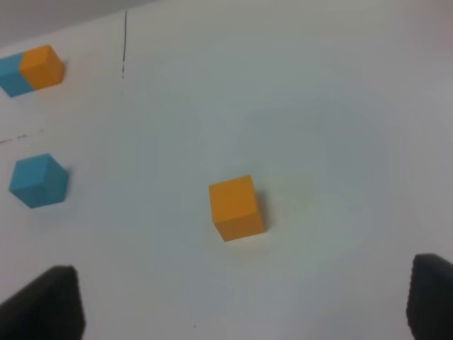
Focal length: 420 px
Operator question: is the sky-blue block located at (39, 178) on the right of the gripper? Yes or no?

no

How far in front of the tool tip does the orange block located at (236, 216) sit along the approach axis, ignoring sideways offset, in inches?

The orange block located at (236, 216) is 7.2 inches ahead.

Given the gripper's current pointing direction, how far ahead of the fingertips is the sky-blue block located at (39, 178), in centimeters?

Approximately 25.4 centimeters.

